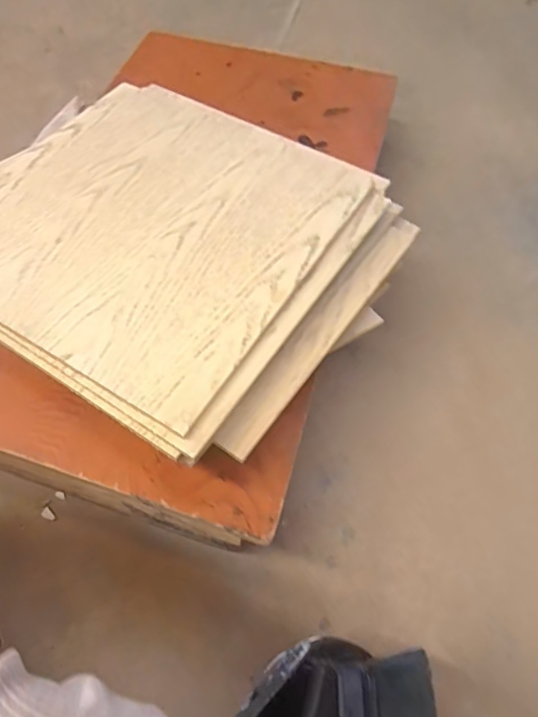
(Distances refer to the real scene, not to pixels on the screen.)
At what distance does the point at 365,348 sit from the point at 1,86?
1052 mm

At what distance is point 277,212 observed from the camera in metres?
0.667

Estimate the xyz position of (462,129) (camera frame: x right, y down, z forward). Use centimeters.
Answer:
(40.2, -48.4, 114.8)

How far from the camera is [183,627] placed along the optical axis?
55.9 cm

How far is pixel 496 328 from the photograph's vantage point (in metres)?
0.851

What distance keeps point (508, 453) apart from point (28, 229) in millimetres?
723

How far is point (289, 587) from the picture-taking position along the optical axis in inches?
23.42

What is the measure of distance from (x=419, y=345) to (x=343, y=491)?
0.278 meters

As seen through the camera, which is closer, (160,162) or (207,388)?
(207,388)

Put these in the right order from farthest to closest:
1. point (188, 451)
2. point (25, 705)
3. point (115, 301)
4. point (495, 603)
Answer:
point (495, 603) → point (115, 301) → point (188, 451) → point (25, 705)

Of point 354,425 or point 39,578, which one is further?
point 354,425

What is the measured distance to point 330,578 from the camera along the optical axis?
2.004 feet

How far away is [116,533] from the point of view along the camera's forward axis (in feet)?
2.007

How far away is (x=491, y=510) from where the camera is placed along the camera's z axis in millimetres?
681

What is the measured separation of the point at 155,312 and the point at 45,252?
6.65 inches

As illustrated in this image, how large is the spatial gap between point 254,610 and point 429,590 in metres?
0.223

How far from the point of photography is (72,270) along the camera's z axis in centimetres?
56.9

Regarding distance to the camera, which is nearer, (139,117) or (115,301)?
(115,301)

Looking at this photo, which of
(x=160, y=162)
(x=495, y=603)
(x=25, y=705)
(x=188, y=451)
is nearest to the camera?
(x=25, y=705)

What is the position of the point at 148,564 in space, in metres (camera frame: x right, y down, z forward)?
(-0.159, 0.270, 0.597)

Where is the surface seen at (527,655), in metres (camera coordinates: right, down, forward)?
(0.302, 0.355, 0.593)

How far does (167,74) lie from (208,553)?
0.902 metres

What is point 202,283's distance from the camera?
585mm
